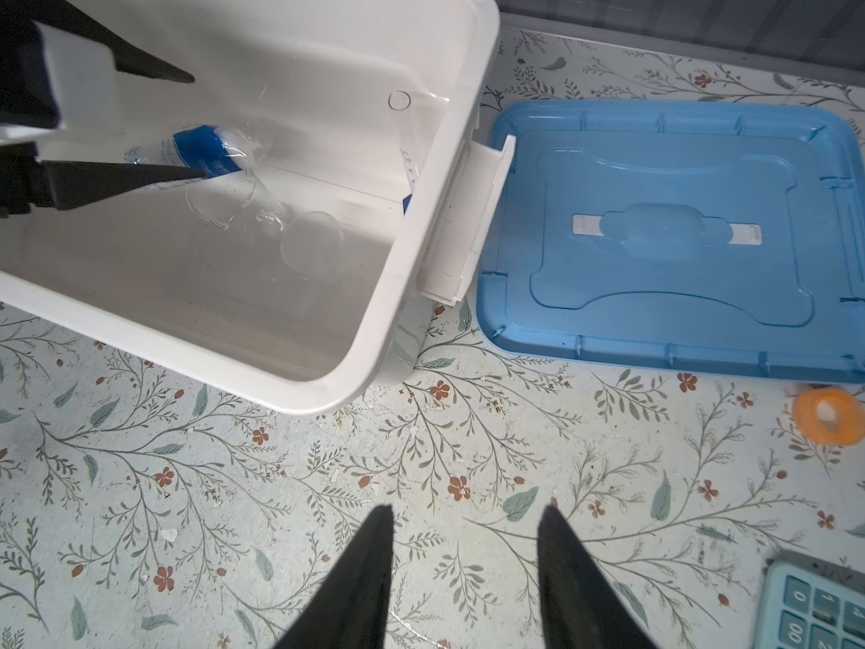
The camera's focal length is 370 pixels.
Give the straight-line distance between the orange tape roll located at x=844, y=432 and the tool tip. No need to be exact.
34 cm.

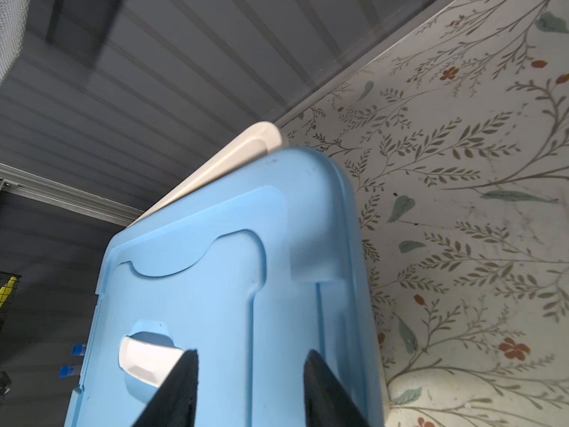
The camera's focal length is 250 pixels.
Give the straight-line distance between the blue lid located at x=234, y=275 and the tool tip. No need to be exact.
6 cm.

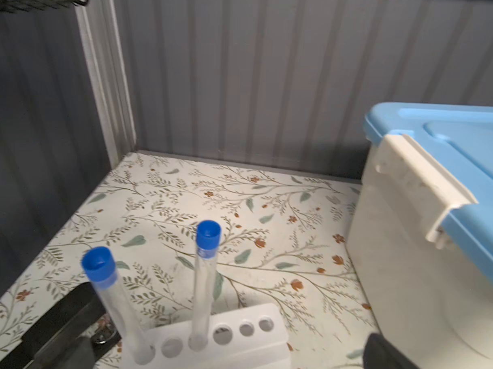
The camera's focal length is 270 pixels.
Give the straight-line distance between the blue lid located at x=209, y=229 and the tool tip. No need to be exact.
8 cm.

